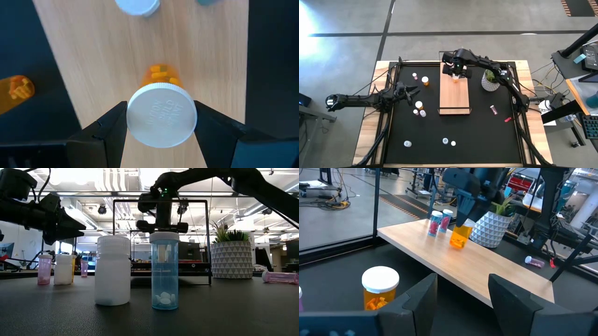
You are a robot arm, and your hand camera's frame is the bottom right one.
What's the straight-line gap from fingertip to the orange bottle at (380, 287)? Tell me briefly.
roughly 11.8cm
